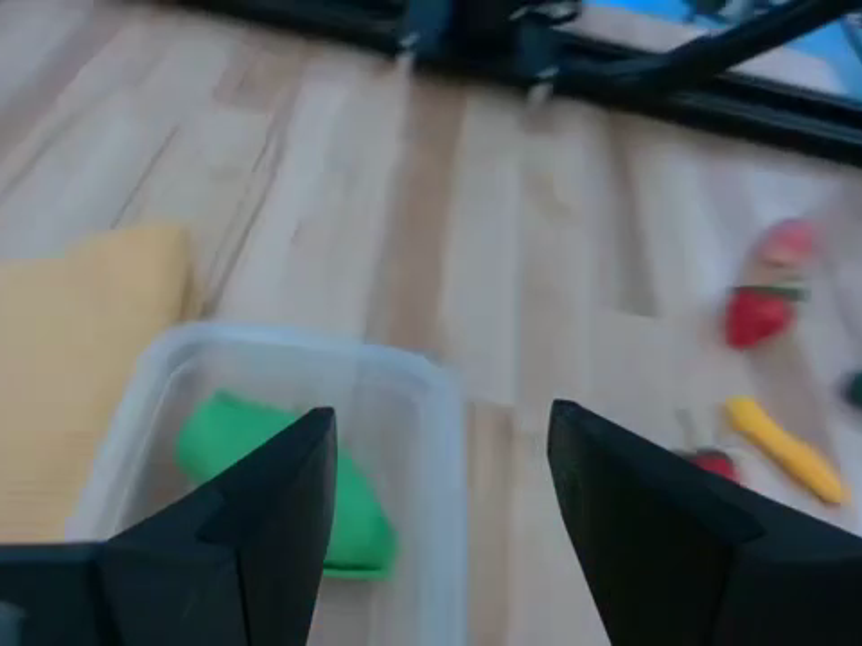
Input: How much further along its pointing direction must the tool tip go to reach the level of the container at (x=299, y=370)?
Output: 4.8 inches
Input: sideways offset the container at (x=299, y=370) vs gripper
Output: 1.8 inches left
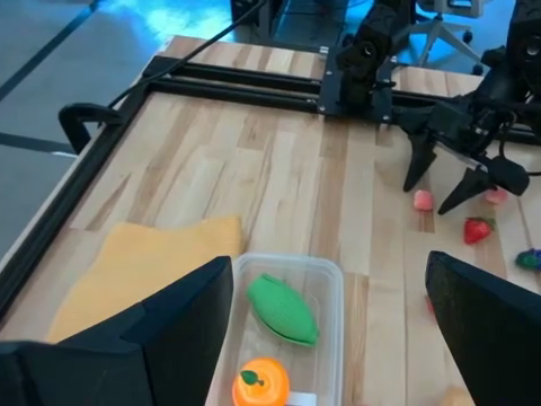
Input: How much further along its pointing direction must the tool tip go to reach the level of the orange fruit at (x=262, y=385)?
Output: 6.3 inches
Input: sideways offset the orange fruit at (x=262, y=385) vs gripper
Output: 1.6 inches left
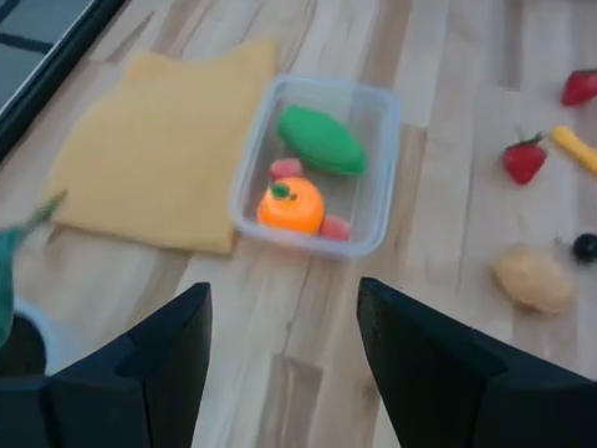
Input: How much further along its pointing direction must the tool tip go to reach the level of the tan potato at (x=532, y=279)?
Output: 6.7 inches
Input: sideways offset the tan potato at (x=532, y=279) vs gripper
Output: 8.0 inches right
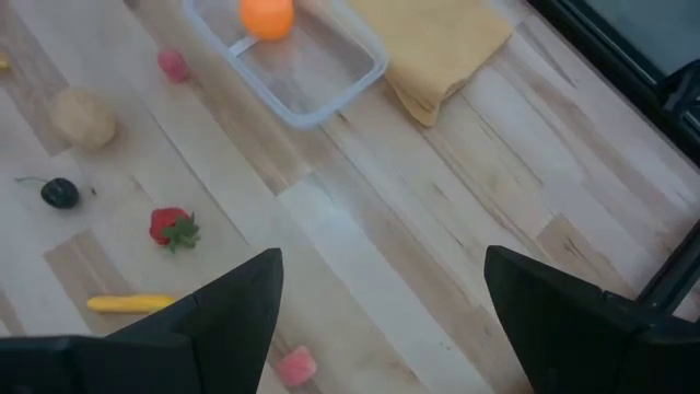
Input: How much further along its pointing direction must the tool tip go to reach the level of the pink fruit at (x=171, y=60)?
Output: 10.1 inches
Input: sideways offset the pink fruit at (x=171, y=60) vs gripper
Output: 7.1 inches left
